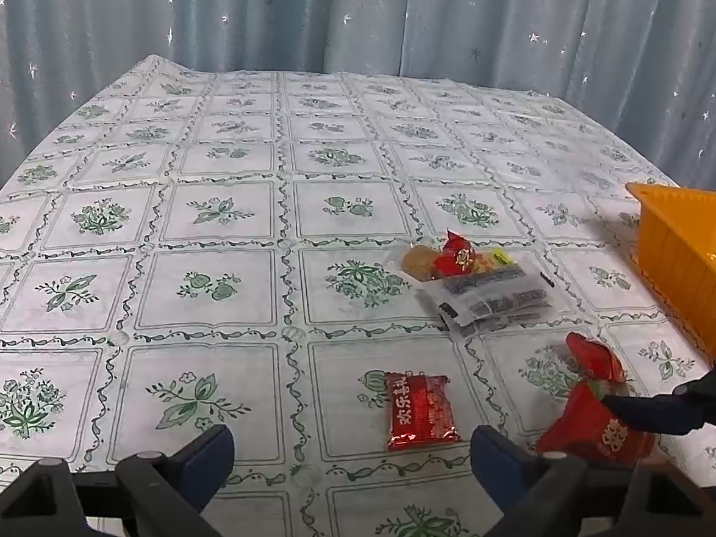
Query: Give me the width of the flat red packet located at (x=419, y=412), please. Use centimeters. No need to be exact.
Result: 3 cm
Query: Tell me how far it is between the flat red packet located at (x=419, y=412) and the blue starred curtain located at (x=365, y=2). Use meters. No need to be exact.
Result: 0.69 m
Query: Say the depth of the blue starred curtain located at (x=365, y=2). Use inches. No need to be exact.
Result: 24 in
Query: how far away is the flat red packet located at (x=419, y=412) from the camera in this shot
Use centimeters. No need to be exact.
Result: 21 cm
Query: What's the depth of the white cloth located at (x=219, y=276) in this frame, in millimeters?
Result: 286 mm
